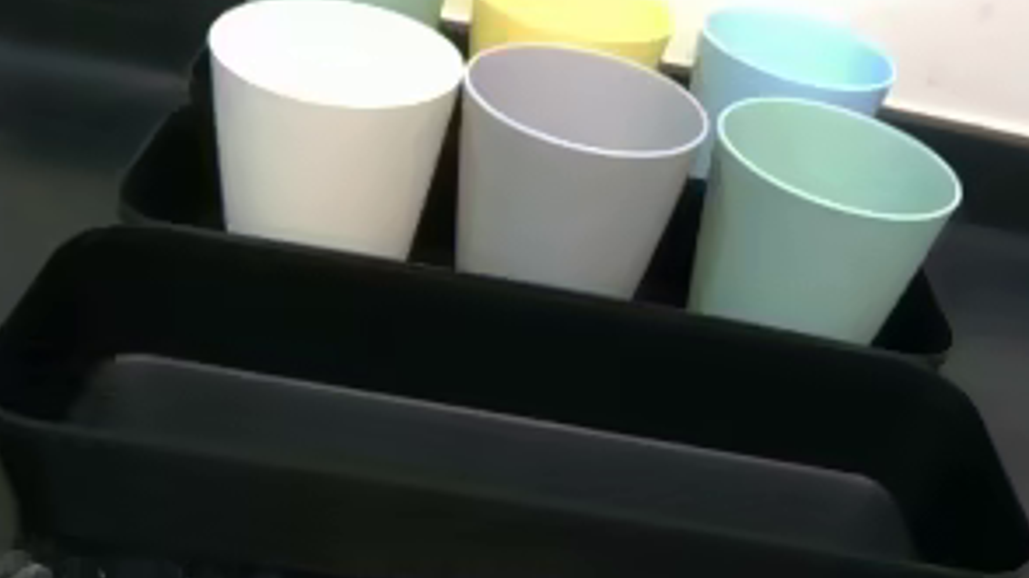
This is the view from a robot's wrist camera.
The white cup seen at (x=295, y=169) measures 6.7 cm across.
